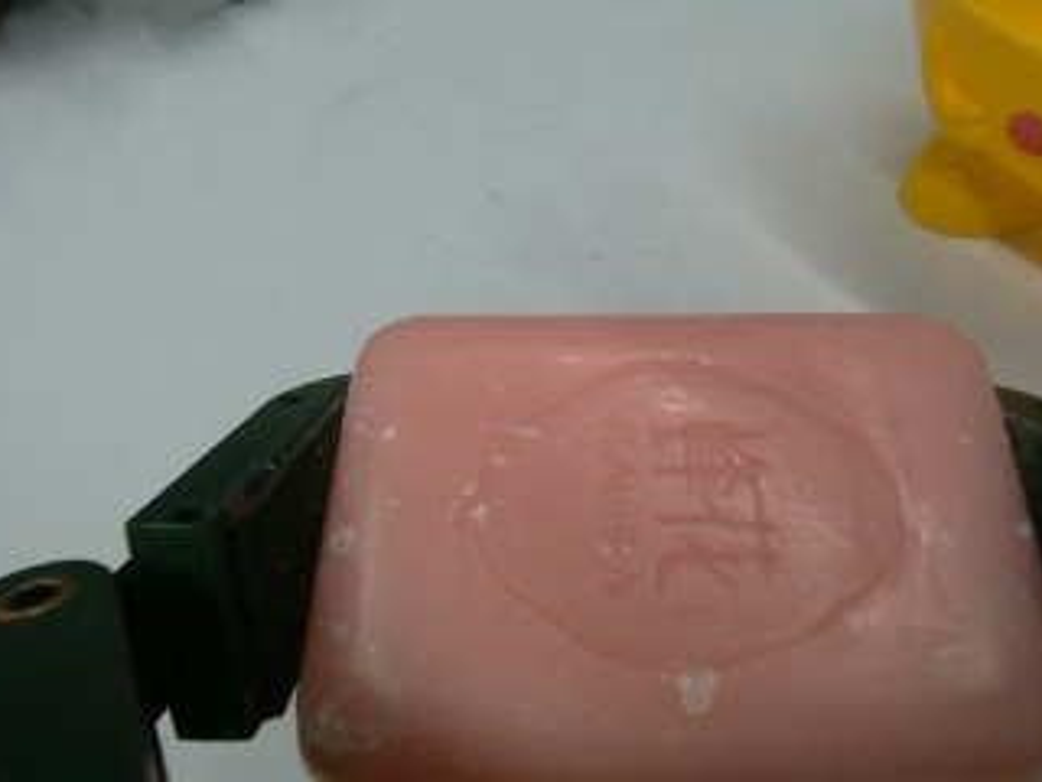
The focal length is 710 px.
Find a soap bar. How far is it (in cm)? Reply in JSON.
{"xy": [678, 565], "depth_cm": 6.8}
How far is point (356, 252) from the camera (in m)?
0.19
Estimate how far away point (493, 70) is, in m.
0.23
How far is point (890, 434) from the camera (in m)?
0.08
